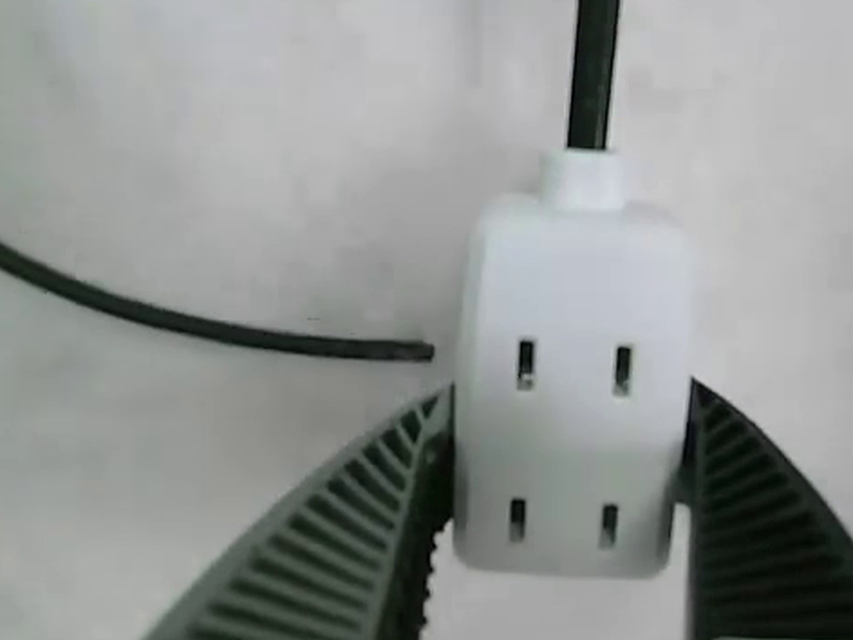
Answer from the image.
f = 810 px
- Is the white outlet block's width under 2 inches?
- yes
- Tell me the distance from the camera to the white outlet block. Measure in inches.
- 4.1 inches
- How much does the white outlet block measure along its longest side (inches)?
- 2.2 inches
